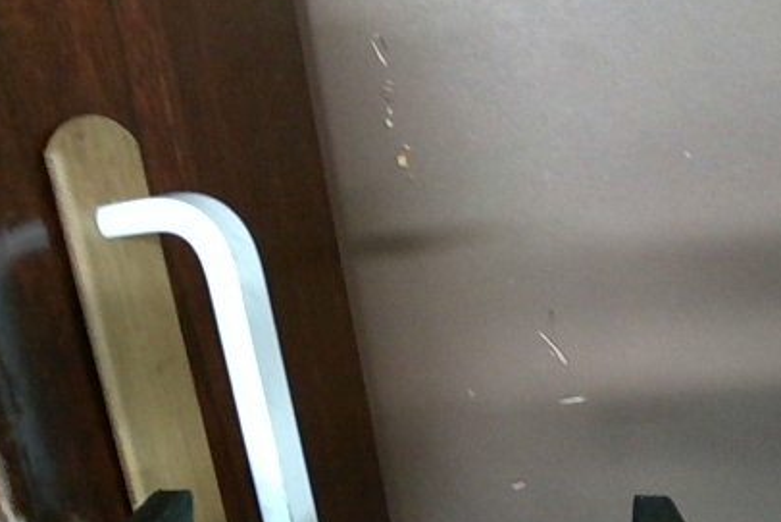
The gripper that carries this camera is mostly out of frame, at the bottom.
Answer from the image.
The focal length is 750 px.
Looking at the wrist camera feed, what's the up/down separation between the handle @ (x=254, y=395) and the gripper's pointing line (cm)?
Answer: 2.4 cm up in the wrist view.
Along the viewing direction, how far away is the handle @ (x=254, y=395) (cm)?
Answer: Its depth is about 16.9 cm.
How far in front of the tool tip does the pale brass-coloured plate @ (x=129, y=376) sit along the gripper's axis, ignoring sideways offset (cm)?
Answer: 0.7 cm in the pointing direction.
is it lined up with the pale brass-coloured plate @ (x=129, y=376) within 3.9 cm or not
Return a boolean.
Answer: False
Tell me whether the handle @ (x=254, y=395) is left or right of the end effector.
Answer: From what I can see, left.
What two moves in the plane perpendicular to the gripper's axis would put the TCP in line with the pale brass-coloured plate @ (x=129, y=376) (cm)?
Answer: It's 6.5 cm left and 2.8 cm up in the gripper's frame.
